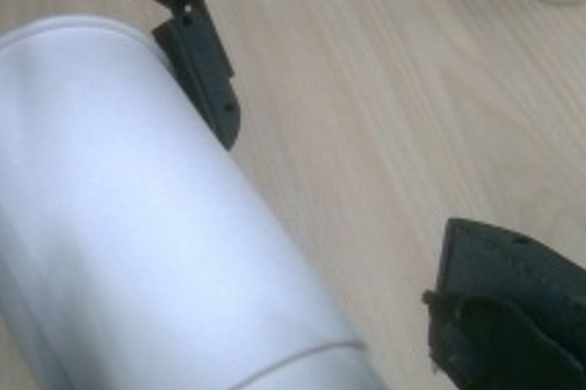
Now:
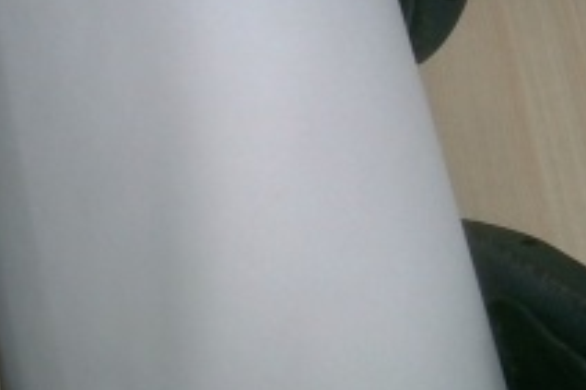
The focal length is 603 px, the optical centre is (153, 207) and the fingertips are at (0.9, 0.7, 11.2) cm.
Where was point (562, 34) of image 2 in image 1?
[384, 62]
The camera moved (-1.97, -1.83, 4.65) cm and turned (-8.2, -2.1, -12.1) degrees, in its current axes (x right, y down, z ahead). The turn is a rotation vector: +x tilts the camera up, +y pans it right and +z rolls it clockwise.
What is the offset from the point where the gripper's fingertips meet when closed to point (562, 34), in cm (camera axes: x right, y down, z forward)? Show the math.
Same point in image 1: (384, 62)
Lens distortion: small
Corrected for the turn = (384, 62) rotated by (8.2, 2.1, 12.1) degrees = (456, 23)
Parallax in x = 456 - 562 = -106 px
Pixels from centre = 456 - 153 = 303 px
Depth = (focal length * move right - pixels from centre * move ahead) / parallax = (603 * (-1.97) - 303 * 4.65) / (-106) = (-1187.91 - 1408.95) / (-106) = -2596.86 / (-106) = 24.5 cm
Right of the camera ~ 16.8 cm
Down from the camera ~ -7.1 cm
From the fingertips = (right, down, depth) - fingertips = (16.8, -7.1, 24.5) - (0.9, 0.7, 11.2) = (15.9, -7.8, 13.3) cm
Between the fingers? no
